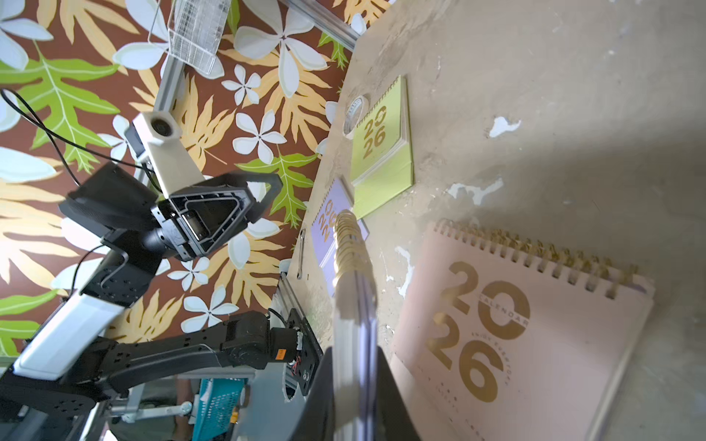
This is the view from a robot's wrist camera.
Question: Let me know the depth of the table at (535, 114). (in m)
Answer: Relative to the camera, the table at (535, 114) sits at a depth of 0.229 metres.

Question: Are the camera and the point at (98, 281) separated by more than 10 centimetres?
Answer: Yes

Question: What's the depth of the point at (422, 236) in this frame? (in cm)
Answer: From the viewpoint of this photo, the point at (422, 236) is 31.5 centimetres away.

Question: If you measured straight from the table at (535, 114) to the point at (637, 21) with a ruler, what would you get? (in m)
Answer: The real-world distance between the table at (535, 114) and the point at (637, 21) is approximately 0.077 metres.

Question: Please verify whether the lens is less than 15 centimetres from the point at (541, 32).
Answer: No

